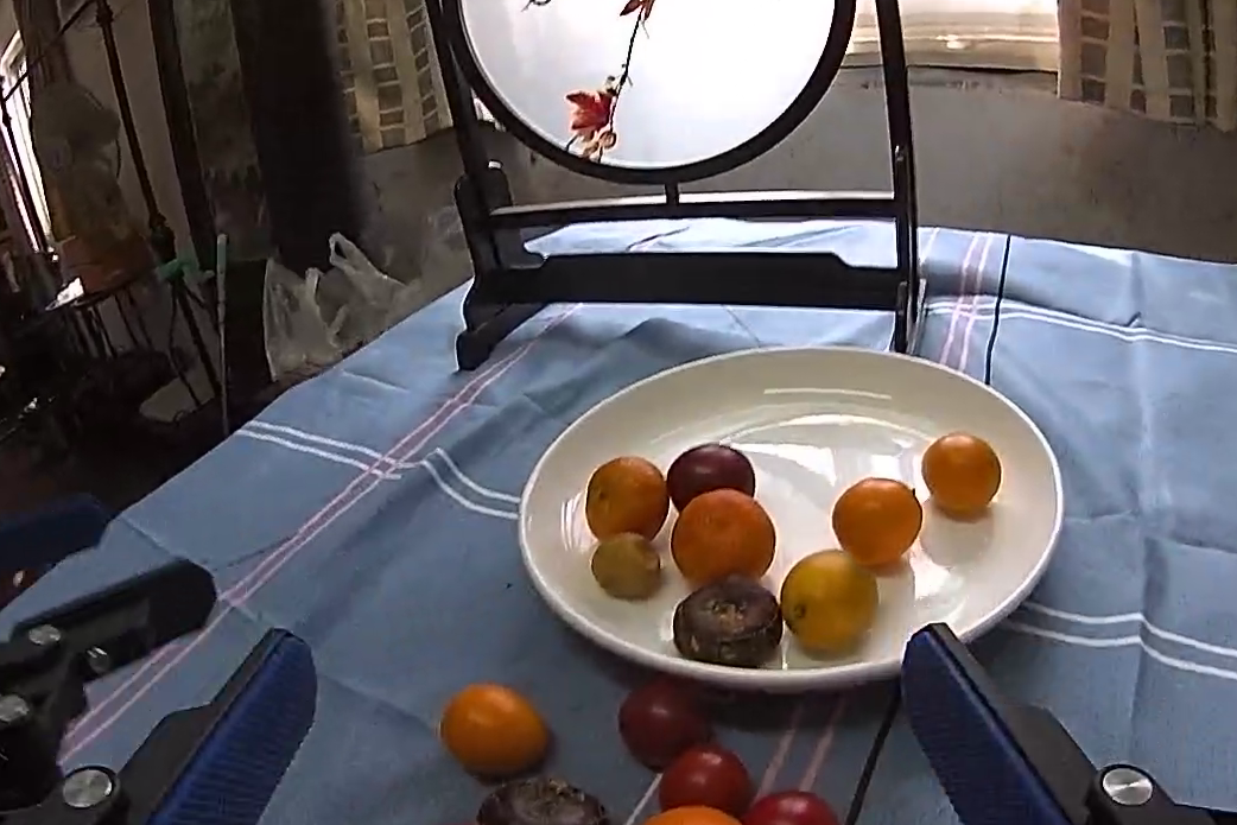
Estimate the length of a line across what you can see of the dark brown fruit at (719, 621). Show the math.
True span ≈ 4.2 cm
Endpoints: (673, 621), (784, 621)
Span in pixels = 784 - 673 = 111 px
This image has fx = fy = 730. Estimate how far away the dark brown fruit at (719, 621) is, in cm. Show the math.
Depth = focal length · true span / span in pixels = 730 · 4.2 / 111 = 27.6 cm
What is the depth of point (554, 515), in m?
0.350
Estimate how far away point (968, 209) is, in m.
1.024
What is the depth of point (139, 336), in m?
2.748
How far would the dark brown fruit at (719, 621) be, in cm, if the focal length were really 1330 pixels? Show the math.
Depth = focal length · true span / span in pixels = 1330 · 4.2 / 111 = 50.3 cm
